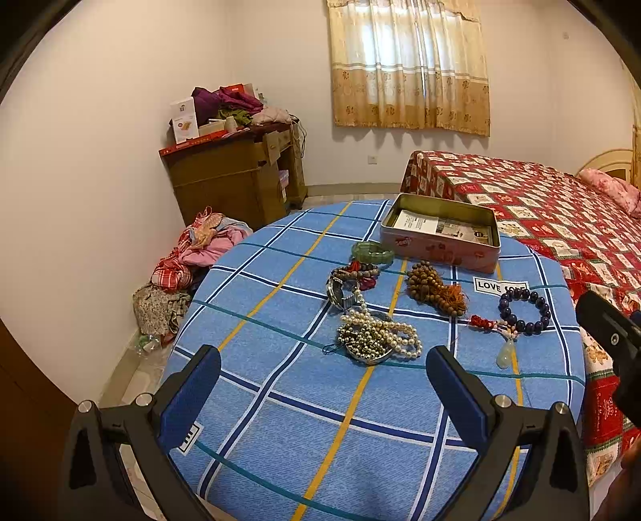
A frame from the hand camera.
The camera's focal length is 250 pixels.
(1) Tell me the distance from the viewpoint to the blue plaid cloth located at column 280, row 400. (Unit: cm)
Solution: 20.0
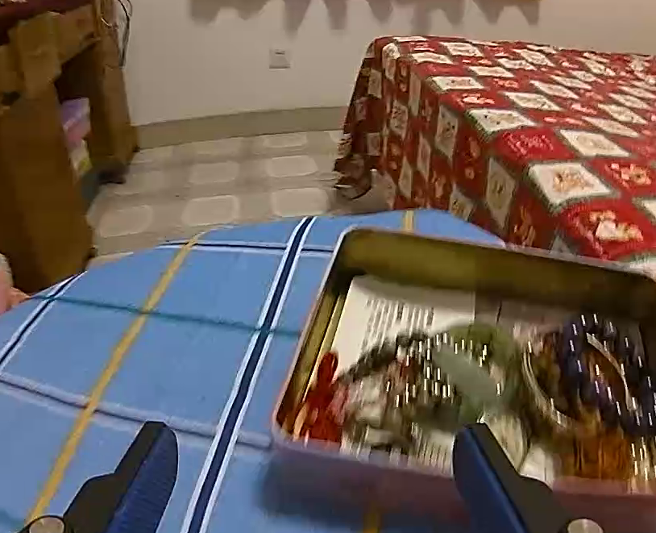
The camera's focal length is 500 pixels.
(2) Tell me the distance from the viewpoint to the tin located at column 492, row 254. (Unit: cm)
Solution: 28.6
